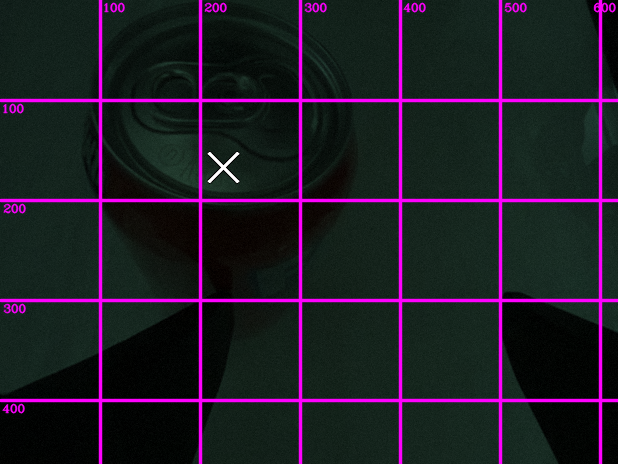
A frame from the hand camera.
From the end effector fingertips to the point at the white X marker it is 2.1 in.
